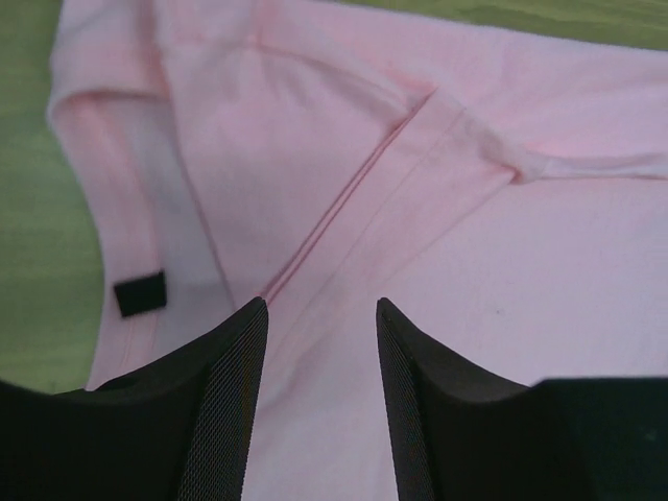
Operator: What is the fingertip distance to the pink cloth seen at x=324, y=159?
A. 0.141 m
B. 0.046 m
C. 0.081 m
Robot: C. 0.081 m
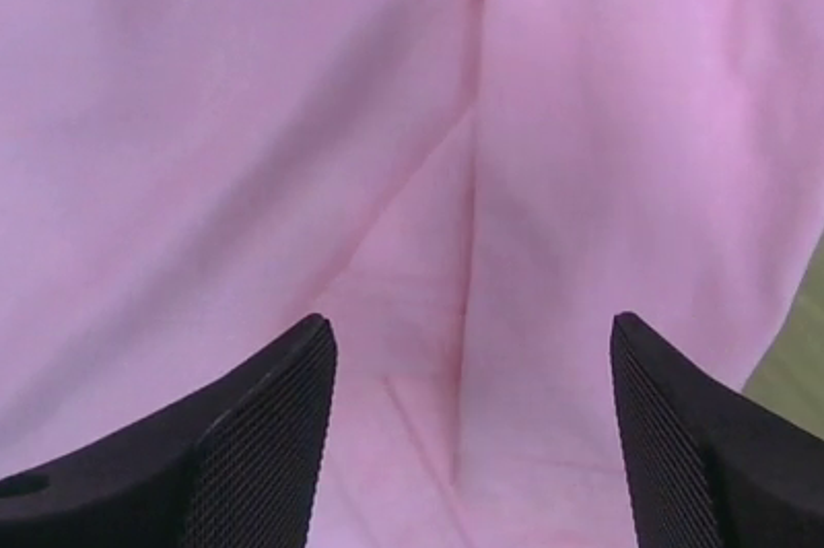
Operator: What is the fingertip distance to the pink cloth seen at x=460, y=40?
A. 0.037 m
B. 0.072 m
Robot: B. 0.072 m
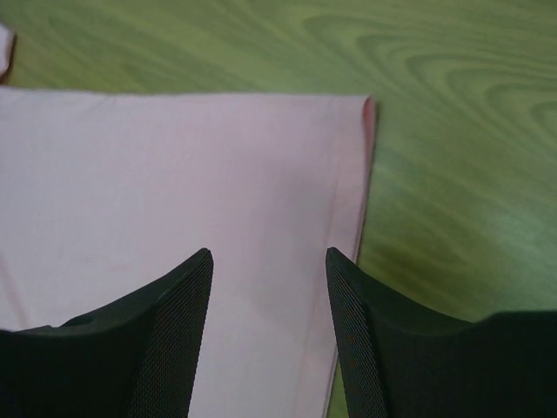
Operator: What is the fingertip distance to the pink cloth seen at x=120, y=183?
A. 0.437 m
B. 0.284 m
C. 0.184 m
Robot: C. 0.184 m
